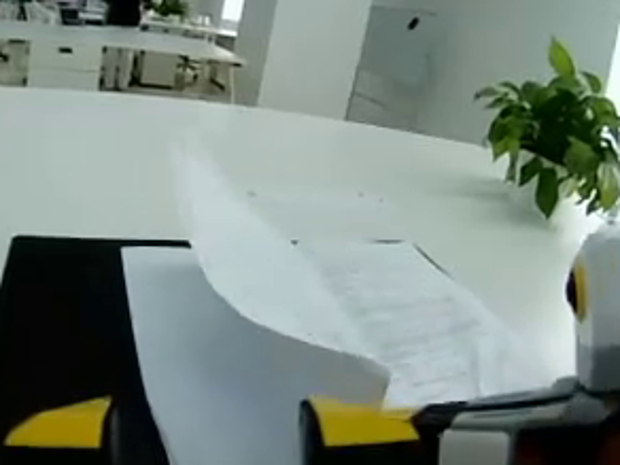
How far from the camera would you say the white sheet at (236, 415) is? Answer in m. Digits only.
0.274
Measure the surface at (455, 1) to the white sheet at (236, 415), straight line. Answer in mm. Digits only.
3484
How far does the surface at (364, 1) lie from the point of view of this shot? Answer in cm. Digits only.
284.1
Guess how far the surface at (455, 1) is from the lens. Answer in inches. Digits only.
117.0
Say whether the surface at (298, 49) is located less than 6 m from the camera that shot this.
yes
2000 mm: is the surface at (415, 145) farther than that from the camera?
no
